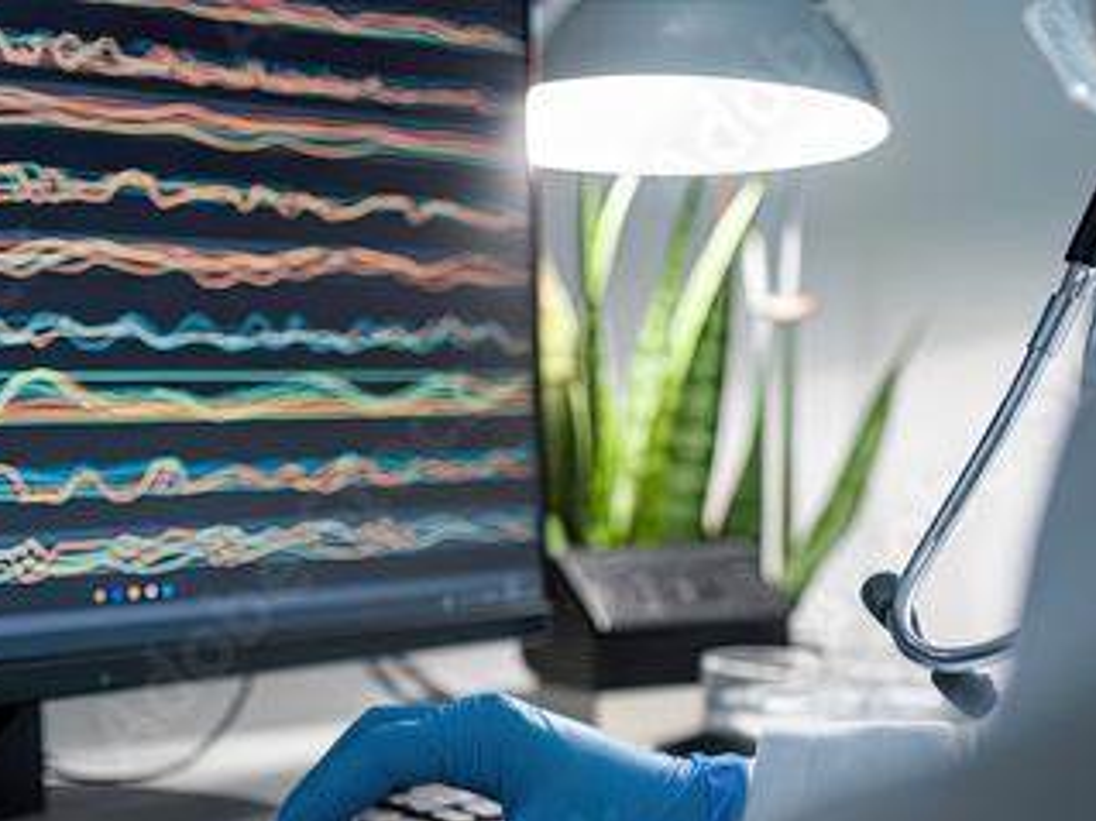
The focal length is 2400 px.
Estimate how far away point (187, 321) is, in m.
1.01
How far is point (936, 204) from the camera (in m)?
1.44
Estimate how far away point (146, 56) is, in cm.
98.8
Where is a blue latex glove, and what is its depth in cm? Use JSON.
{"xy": [548, 802], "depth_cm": 88.3}
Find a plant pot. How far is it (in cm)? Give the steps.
Location: (651, 613)
Endpoints: (527, 640), (774, 589)
Size in the image = √((774 − 527)² + (640 − 589)²) = 252 px
True size ≈ 13.4 cm
Distance = focal length × true size ÷ size in the image = 2400 × 13.4 ÷ 252 = 127.6 cm
